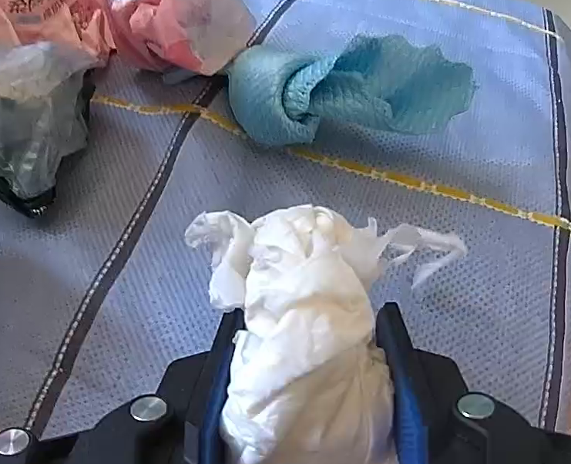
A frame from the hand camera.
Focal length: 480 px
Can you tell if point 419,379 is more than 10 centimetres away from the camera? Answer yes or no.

No

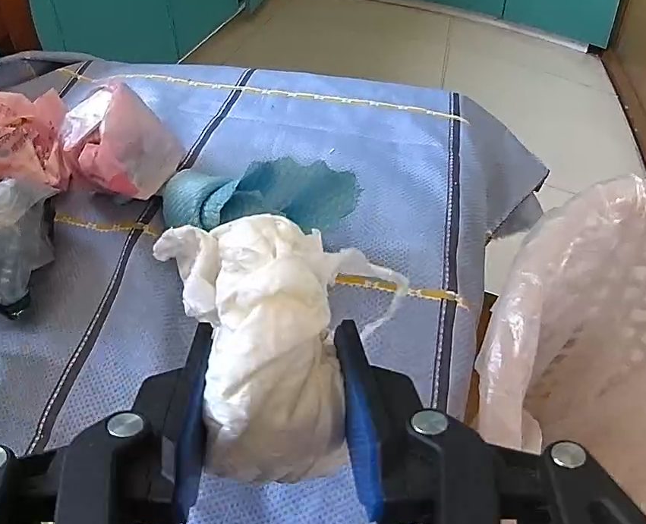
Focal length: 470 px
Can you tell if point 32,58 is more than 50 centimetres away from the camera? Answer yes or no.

No

